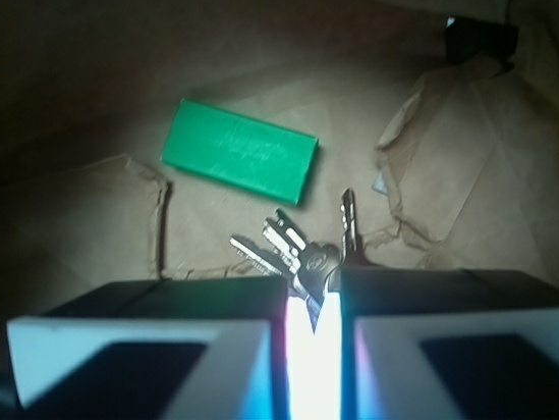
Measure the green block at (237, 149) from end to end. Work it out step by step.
Actual span ~ 6.1 cm
Endpoints: (171, 129), (308, 172)
Span in the image = sqrt((308 - 171)**2 + (172 - 129)**2) = 144 px
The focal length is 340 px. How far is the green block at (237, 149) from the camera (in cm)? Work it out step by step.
Depth = focal length * actual span / span in the image = 340 * 6.1 / 144 = 14.4 cm
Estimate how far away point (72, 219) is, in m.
0.15
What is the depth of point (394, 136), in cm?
13.4
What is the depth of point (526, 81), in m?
0.12
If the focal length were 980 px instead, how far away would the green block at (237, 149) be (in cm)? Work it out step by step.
Depth = focal length * actual span / span in the image = 980 * 6.1 / 144 = 41.5 cm
